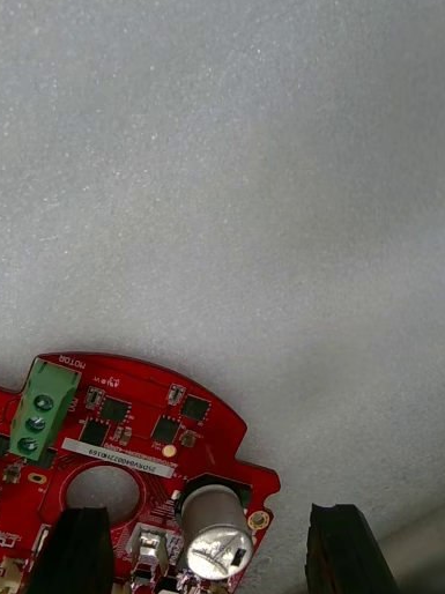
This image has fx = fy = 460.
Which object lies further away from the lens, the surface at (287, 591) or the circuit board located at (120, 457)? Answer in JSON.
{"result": "surface at (287, 591)"}
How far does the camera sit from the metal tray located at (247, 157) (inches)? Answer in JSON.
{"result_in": 3.7}
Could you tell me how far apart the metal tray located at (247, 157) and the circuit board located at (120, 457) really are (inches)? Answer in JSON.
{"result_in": 3.0}
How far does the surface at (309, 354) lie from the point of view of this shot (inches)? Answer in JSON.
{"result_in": 4.4}
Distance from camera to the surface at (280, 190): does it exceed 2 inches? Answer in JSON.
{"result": true}
